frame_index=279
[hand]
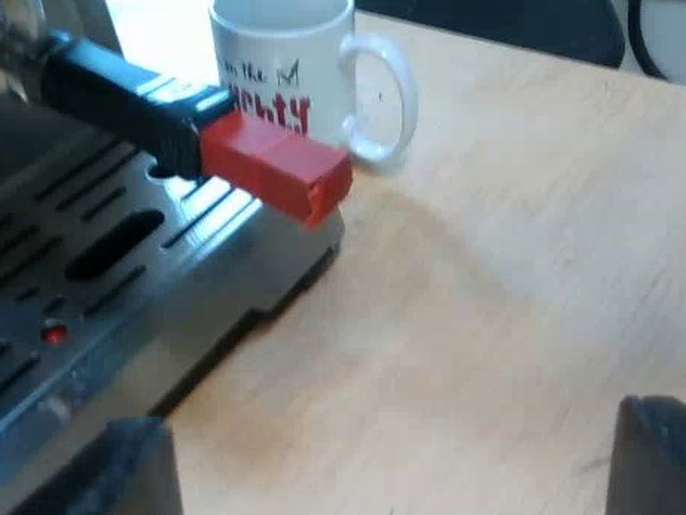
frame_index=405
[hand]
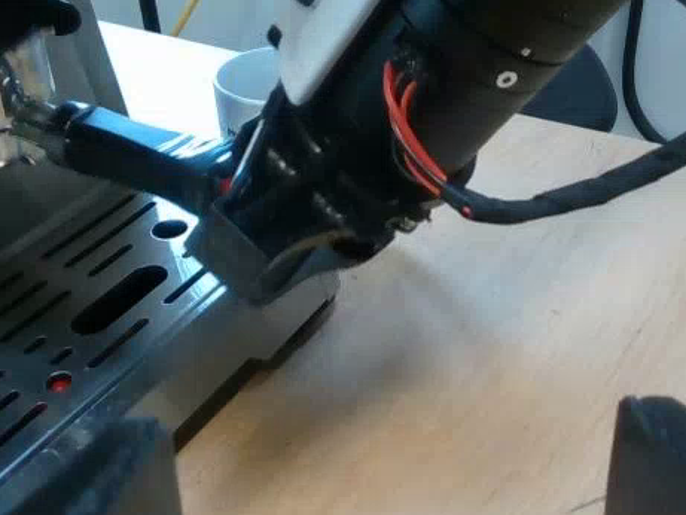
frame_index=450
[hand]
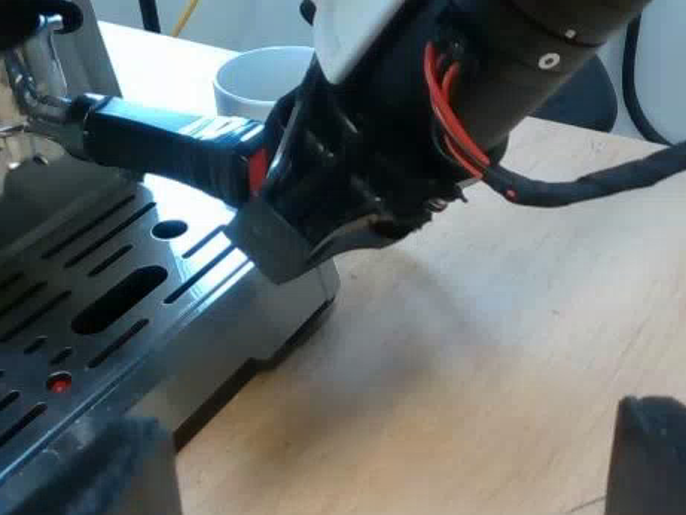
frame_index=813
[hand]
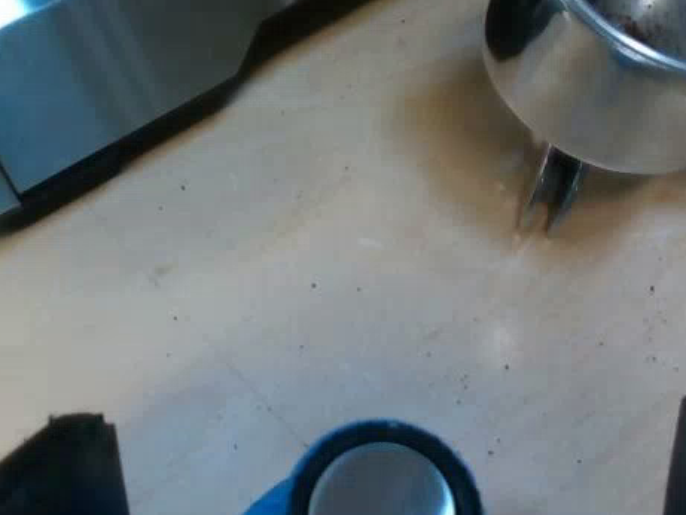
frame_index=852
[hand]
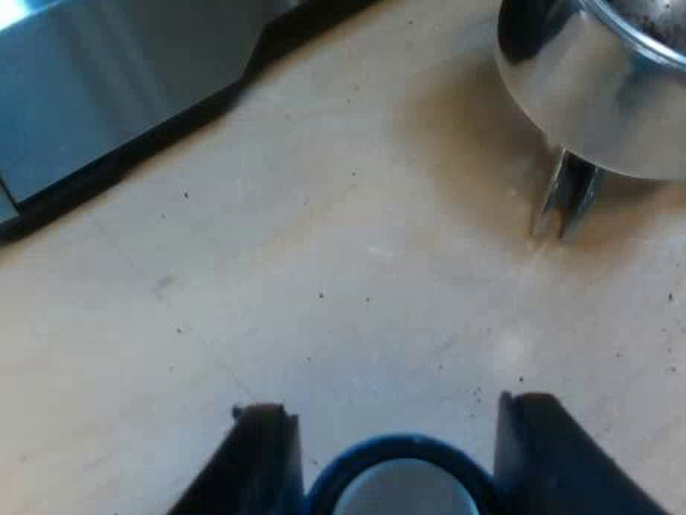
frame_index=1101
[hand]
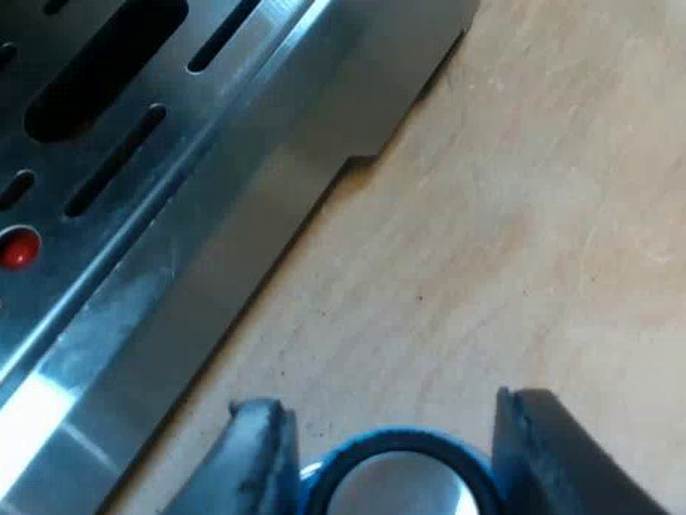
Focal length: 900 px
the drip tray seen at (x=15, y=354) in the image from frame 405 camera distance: 39.7 centimetres
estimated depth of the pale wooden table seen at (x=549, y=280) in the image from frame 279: 46.4 centimetres
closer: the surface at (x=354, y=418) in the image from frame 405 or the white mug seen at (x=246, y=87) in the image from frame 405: the surface at (x=354, y=418) in the image from frame 405
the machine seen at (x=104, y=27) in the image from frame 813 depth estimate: 18.1 centimetres
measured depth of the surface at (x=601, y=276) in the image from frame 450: 51.8 centimetres
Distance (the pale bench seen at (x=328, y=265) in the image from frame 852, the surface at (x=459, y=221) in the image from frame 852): 3.3 centimetres
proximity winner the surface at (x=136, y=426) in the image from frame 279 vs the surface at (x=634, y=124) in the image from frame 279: the surface at (x=136, y=426) in the image from frame 279
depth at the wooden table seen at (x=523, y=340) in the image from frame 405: 47.5 centimetres
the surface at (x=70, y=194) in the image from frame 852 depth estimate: 20.6 centimetres
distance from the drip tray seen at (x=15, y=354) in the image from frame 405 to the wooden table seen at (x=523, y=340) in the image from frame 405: 24.9 centimetres
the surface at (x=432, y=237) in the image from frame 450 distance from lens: 55.7 centimetres
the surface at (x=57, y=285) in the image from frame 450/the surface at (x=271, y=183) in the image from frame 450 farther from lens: the surface at (x=57, y=285) in the image from frame 450
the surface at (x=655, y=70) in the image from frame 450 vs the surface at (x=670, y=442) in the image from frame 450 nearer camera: the surface at (x=670, y=442) in the image from frame 450
